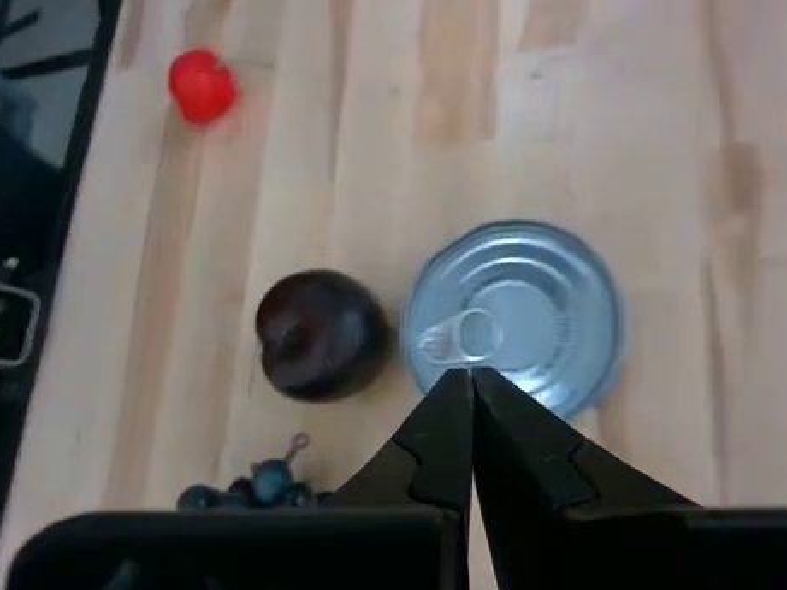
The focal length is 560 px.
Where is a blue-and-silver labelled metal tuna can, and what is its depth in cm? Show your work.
Pixel: (515, 308)
Edge pixels: (412, 293), (626, 334)
Apparent size = √((626 - 412)² + (334 - 293)²) = 218 px
Physical size ≈ 8.4 cm
Depth = focal length × physical size / apparent size = 560 × 8.4 / 218 = 21.6 cm
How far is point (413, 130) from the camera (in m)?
0.288
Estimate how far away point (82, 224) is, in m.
0.349
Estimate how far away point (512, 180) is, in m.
0.263
